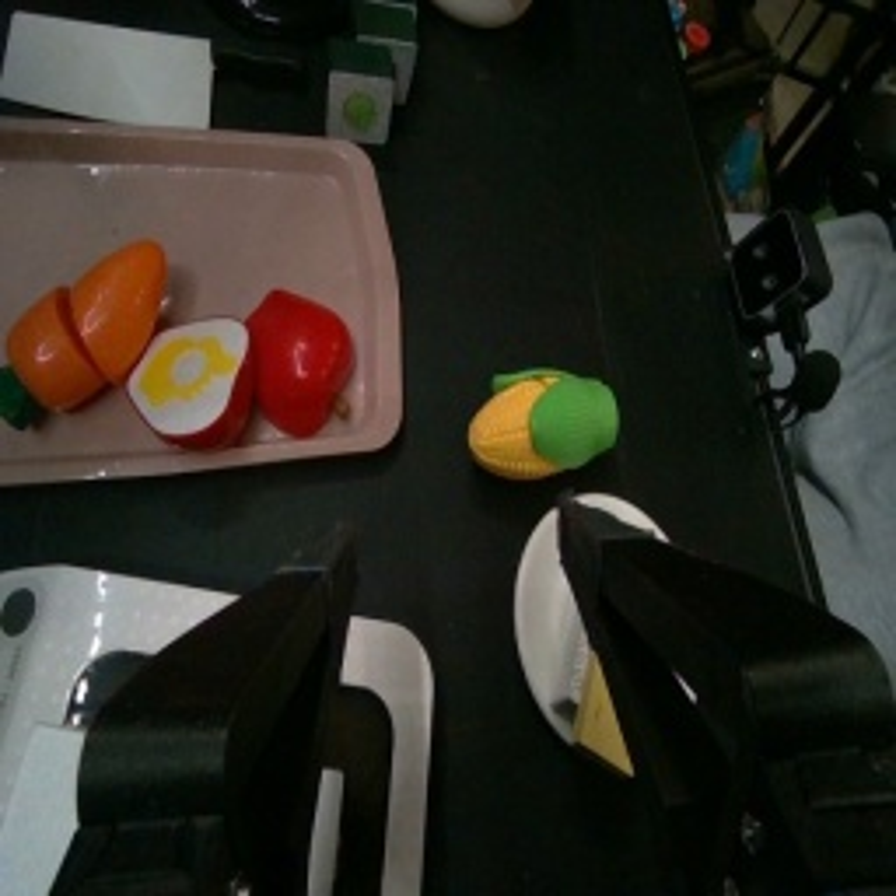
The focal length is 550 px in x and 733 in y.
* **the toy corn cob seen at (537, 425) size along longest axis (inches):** 3.1
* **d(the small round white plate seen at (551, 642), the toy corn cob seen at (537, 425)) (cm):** 8.4
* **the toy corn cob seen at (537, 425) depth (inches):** 10.8
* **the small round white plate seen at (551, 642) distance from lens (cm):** 28.1
